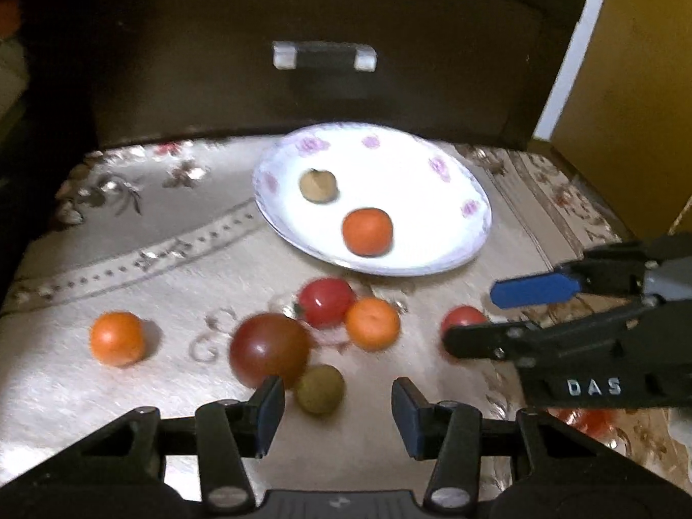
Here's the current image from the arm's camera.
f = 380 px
Operator: Which is the closer of the two, the red tomato @ (326, 301) or the small brown fruit @ (317, 186)?
Robot: the red tomato
Operator: What's the small green fruit @ (320, 390)'s width?
Robot: ~0.025 m
Operator: Looking at this photo, what's the depth of the metal handle?
Robot: ~0.276 m
Operator: Distance between the red tomato @ (326, 301) and the dark tomato @ (269, 350) please
Robot: ~0.051 m
